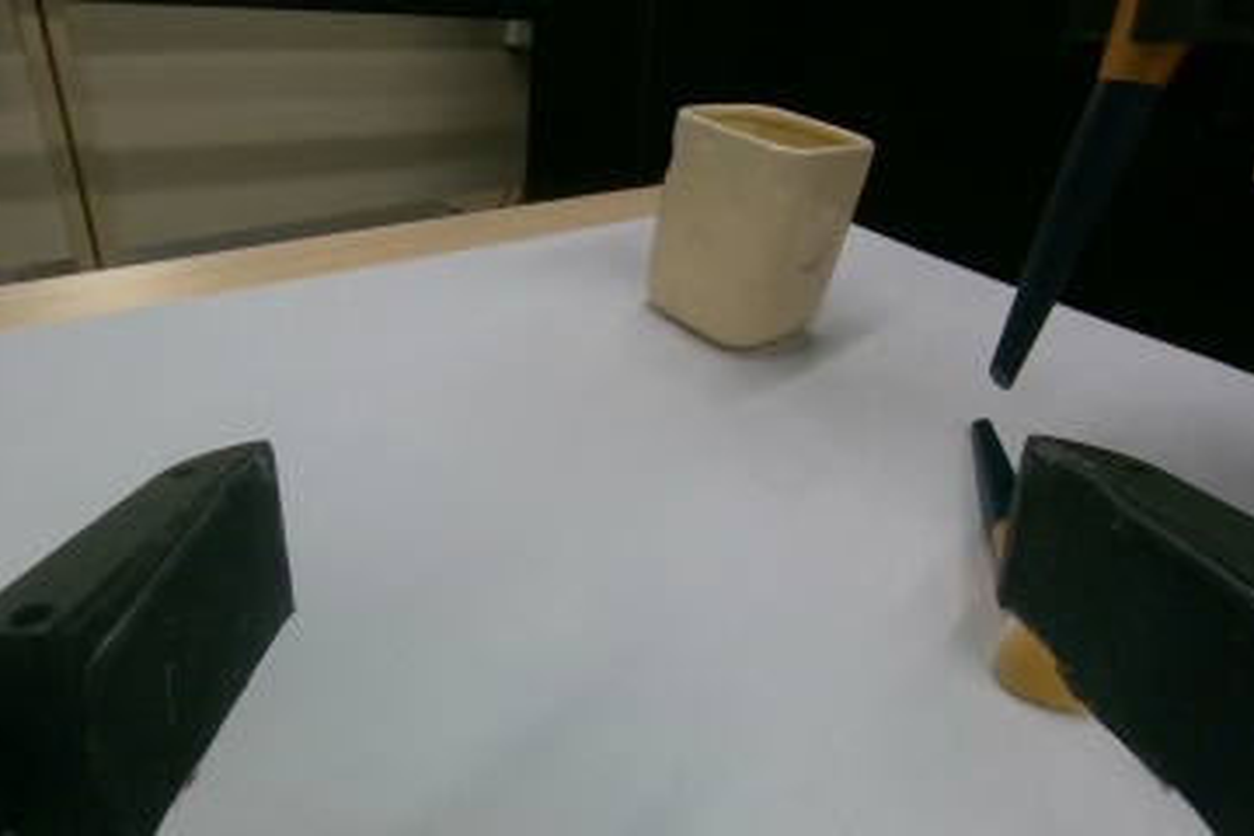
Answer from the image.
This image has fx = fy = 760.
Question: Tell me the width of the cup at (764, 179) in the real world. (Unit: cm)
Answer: Roughly 10 cm

